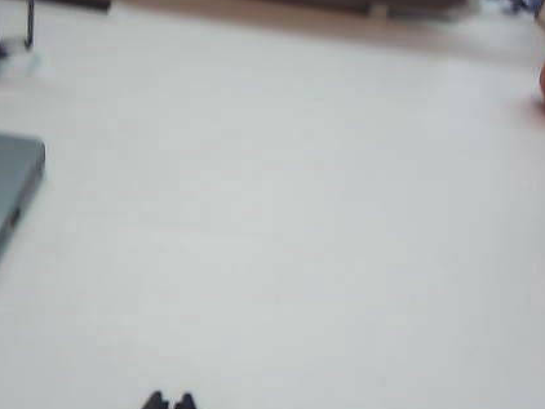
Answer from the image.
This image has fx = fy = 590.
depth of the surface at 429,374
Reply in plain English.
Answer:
Looking through the camera, the surface at 429,374 is about 0.297 meters away.
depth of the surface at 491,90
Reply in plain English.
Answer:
Looking through the camera, the surface at 491,90 is about 0.628 meters away.
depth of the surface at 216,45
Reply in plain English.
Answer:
Looking through the camera, the surface at 216,45 is about 0.594 meters away.
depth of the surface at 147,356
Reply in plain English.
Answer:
Looking through the camera, the surface at 147,356 is about 0.270 meters away.
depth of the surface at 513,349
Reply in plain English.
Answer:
Looking through the camera, the surface at 513,349 is about 0.323 meters away.
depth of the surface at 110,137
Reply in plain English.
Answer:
Looking through the camera, the surface at 110,137 is about 0.416 meters away.
